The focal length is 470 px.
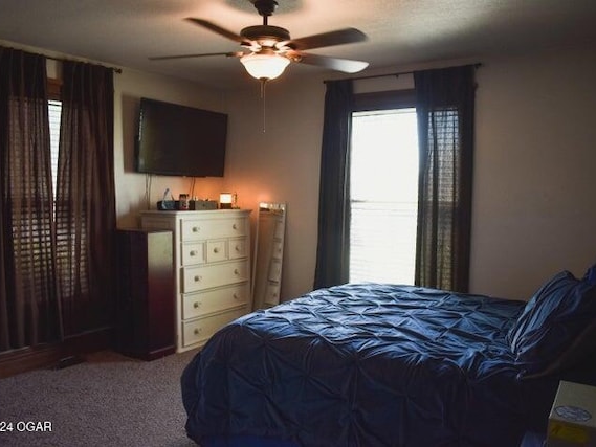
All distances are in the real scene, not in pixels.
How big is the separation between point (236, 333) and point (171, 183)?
103 inches

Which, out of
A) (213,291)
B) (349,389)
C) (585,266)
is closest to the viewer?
(349,389)

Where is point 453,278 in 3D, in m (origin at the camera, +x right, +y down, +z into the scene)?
(1.24, 0.44, 3.72)

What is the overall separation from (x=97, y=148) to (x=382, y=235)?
2537mm

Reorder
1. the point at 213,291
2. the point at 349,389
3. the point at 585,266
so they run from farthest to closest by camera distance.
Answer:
1. the point at 213,291
2. the point at 585,266
3. the point at 349,389

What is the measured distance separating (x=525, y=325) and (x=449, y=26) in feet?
6.47

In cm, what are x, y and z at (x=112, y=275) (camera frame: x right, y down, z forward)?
(-160, 45, 407)

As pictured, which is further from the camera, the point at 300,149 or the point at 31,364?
the point at 300,149

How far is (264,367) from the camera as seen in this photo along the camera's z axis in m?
2.18

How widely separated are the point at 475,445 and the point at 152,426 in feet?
5.98

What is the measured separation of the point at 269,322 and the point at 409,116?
2.40 meters

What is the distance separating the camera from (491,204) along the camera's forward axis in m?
3.62

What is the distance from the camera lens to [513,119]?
11.5 ft

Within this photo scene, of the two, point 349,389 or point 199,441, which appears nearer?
point 349,389

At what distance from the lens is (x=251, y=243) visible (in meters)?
4.90

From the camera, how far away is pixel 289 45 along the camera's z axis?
251 centimetres

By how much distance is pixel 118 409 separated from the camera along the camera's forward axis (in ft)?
9.52

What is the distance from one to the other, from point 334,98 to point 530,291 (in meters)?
2.30

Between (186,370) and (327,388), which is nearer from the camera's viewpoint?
(327,388)

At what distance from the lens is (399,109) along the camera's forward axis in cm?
401

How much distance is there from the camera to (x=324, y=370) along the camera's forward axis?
202 cm

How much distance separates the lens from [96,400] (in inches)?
119

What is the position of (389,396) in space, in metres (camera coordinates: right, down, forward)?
(0.37, 0.69, 1.87)
